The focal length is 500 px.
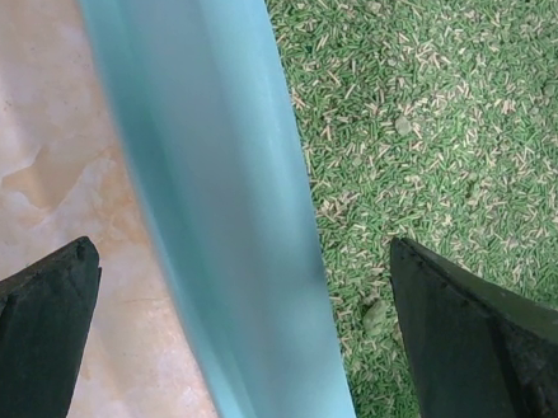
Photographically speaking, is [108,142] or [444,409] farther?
[108,142]

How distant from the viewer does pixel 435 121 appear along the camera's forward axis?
29.0cm

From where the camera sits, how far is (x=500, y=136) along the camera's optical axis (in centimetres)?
32.0

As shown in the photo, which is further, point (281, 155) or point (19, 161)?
point (19, 161)

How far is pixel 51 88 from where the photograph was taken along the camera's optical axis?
0.255 m

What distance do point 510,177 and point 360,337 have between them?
0.142m

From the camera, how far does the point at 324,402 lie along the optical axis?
16.1 cm

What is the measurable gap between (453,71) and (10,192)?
0.255m

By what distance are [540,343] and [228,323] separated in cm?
12.2

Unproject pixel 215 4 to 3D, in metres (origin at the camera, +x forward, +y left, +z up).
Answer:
(0.124, 0.016, 0.053)

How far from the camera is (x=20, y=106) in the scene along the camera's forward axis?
25.0cm

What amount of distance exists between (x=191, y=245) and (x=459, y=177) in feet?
0.636

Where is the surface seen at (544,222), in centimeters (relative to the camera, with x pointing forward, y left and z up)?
(33.8, -17.4, -0.9)

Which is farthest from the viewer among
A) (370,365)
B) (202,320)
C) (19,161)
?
(370,365)

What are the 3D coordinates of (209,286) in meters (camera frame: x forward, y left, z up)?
(0.184, 0.026, -0.029)

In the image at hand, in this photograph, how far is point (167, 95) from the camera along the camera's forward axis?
16.2 centimetres

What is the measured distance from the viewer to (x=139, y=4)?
15.7 centimetres

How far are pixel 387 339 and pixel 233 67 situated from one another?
0.738ft

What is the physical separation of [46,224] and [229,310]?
0.134 meters

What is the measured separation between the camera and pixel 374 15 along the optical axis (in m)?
0.280

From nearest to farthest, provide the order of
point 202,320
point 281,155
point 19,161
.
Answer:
point 281,155
point 202,320
point 19,161

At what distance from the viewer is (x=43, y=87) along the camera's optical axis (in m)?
0.253

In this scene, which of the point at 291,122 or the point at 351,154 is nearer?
the point at 291,122
